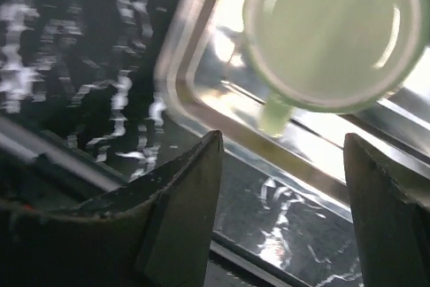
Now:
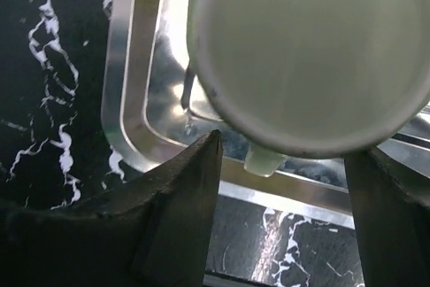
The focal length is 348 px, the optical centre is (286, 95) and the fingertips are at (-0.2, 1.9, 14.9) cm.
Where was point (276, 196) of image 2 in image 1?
[278, 168]
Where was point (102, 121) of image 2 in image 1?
[154, 73]
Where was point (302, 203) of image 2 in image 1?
[300, 181]
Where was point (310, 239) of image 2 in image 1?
[299, 219]
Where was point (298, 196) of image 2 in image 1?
[298, 173]
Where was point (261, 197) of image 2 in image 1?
[265, 167]
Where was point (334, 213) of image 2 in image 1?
[326, 200]
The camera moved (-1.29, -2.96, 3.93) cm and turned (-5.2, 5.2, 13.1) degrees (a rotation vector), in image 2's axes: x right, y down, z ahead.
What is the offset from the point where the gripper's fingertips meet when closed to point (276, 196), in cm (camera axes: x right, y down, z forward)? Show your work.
Match in image 1: (278, 168)
Lens distortion: small
Without the rotation = (278, 168) rotated by (5.2, -5.2, -13.1) degrees = (260, 140)
Parallax in y = 140 − 196 = -56 px
Pixels from centre = 140 − 95 = 45 px
Depth = (focal length × move down − pixels from centre × move ahead) / parallax = (348 × (-2.96) − 45 × 3.93) / (-56) = (-1030.08 − 176.85) / (-56) = -1206.93 / (-56) = 21.6 cm
Right of the camera = (x − centre x) × depth / focal length = (276 − 286) × 21.6 / 348 = -0.6 cm
Down from the camera = (y − centre y) × depth / focal length = (196 − 95) × 21.6 / 348 = 6.3 cm
From the fingertips = (right, down, depth) − fingertips = (-0.6, 6.3, 21.6) − (-0.2, 1.9, 14.9) = (-0.4, 4.4, 6.7) cm
If I closed now, would that point be between the fingertips? no
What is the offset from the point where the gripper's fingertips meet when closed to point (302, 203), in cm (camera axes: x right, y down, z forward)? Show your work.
Match in image 1: (300, 181)
Lens distortion: small
Without the rotation = (300, 181) rotated by (5.2, -5.2, -13.1) degrees = (284, 147)
Parallax in y = 147 − 203 = -56 px
Pixels from centre = 147 − 95 = 52 px
Depth = (focal length × move down − pixels from centre × move ahead) / parallax = (348 × (-2.96) − 52 × 3.93) / (-56) = (-1030.08 − 204.36) / (-56) = -1234.44 / (-56) = 22.0 cm
Right of the camera = (x − centre x) × depth / focal length = (302 − 286) × 22.0 / 348 = 1.0 cm
Down from the camera = (y − centre y) × depth / focal length = (203 − 95) × 22.0 / 348 = 6.8 cm
From the fingertips = (right, down, depth) − fingertips = (1.0, 6.8, 22.0) − (-0.2, 1.9, 14.9) = (1.2, 4.9, 7.1) cm
If I closed now, would that point be between the fingertips? no
